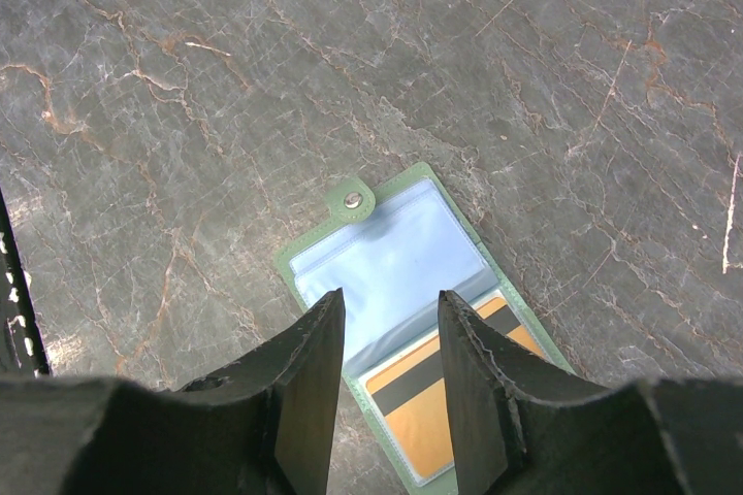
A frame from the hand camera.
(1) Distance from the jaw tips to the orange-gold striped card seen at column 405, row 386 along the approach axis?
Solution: around 0.4 inches
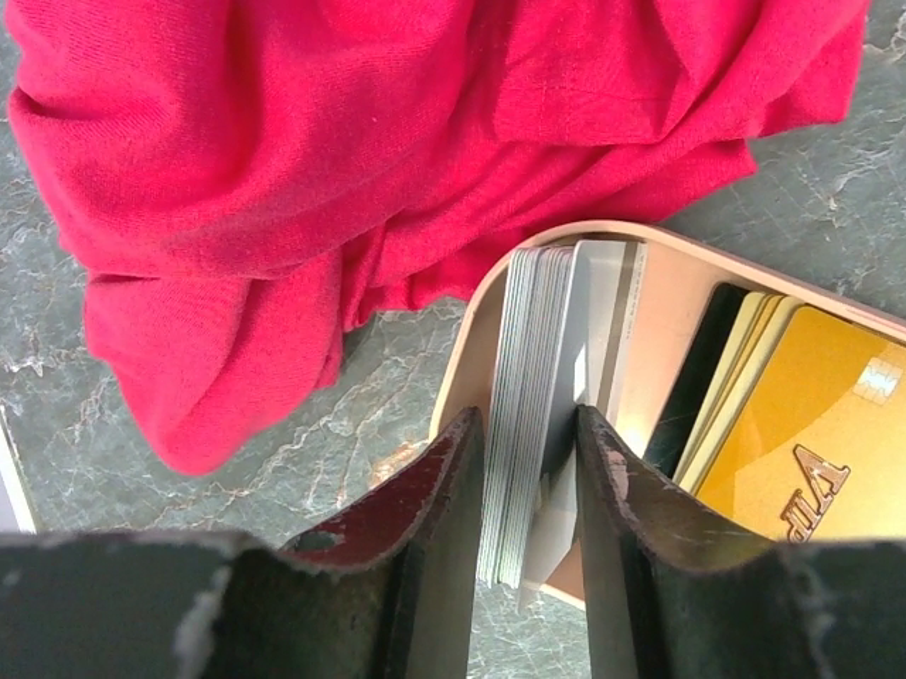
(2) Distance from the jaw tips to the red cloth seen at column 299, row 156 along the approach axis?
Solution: around 0.9 inches
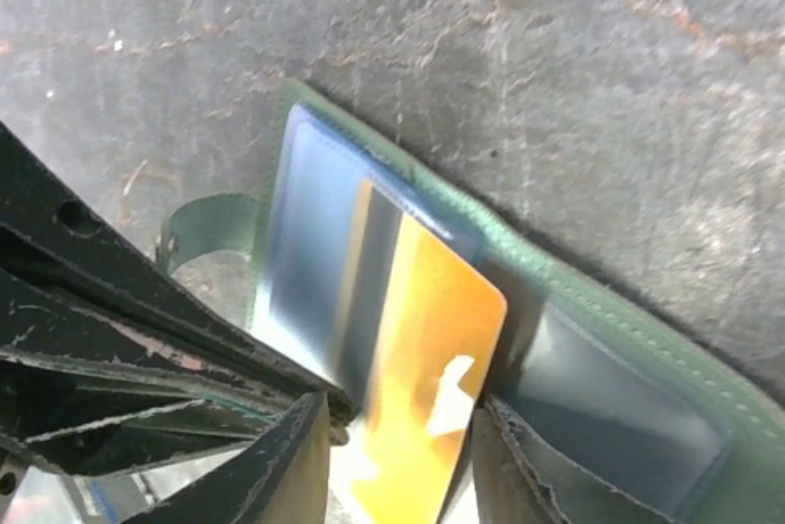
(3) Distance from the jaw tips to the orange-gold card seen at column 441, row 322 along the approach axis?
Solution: around 0.6 inches
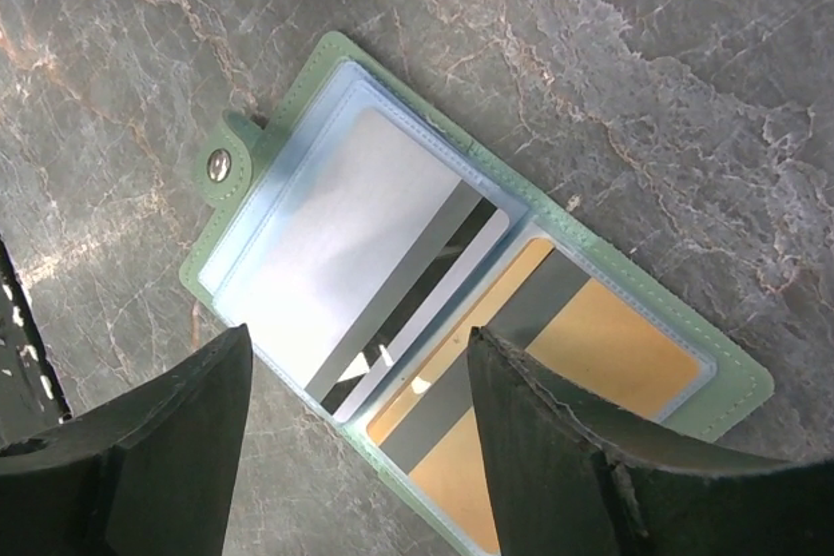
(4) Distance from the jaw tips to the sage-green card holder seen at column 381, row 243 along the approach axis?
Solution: around 1.4 inches
